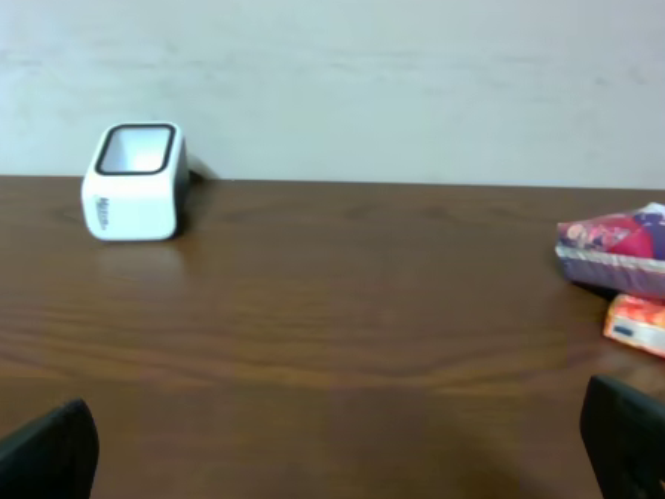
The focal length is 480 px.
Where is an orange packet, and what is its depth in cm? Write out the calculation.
Location: (653, 324)
Endpoints: (643, 349), (659, 301)
Apparent span = √((659 − 643)² + (349 − 301)²) = 51 px
Physical span ≈ 3.7 cm
Distance from the camera = focal length × physical span ÷ apparent span = 480 × 3.7 ÷ 51 = 34.8 cm
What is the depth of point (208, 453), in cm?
28.1
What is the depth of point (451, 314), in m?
0.393
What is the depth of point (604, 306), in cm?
40.0
